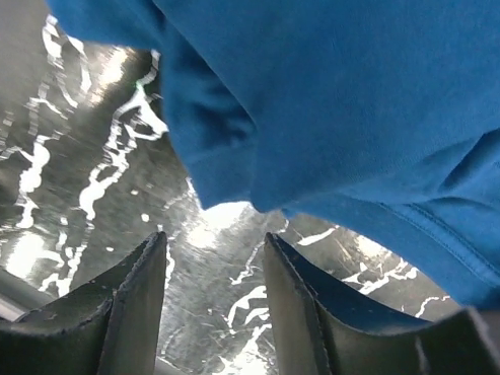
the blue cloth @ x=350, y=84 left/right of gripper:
right
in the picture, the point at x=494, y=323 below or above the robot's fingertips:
below
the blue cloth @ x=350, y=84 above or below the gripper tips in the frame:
above
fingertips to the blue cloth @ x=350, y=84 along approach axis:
2.8 centimetres
